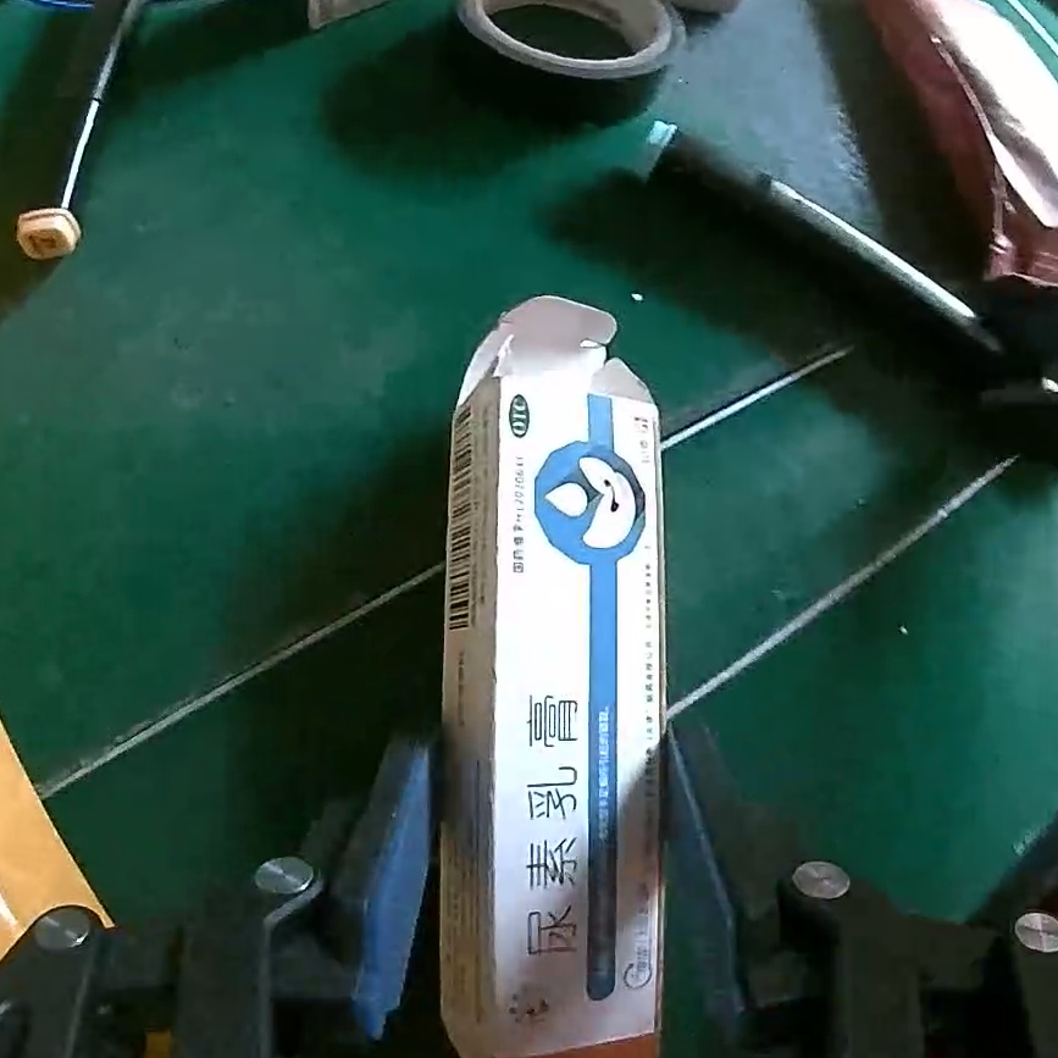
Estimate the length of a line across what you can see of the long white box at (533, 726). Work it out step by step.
Physical size ≈ 3.4 cm
Edge pixels: (441, 726), (663, 727)
Size in pixels = sqrt((663 - 441)^2 + (727 - 726)^2) = 222 px
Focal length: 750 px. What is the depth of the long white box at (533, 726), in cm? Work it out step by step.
Depth = focal length * physical size / size in pixels = 750 * 3.4 / 222 = 11.5 cm
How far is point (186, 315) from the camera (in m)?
0.13
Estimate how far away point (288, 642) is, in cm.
12.2
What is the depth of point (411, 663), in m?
0.13
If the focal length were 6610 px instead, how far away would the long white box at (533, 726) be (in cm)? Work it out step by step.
Depth = focal length * physical size / size in pixels = 6610 * 3.4 / 222 = 101.2 cm
